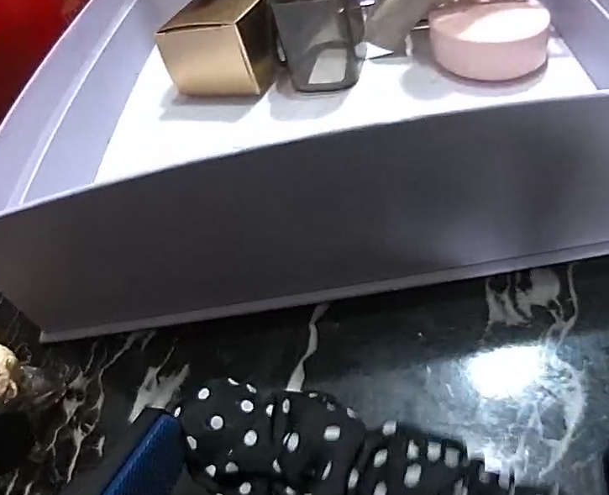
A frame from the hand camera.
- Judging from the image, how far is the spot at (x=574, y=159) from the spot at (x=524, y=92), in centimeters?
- About 8.5 cm
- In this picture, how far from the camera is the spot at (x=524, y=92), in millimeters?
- About 179 mm
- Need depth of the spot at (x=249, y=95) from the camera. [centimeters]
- About 21.5 cm
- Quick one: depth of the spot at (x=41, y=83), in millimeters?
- About 180 mm
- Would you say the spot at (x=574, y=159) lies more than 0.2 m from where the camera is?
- Nope
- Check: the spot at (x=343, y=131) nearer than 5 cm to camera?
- Nope
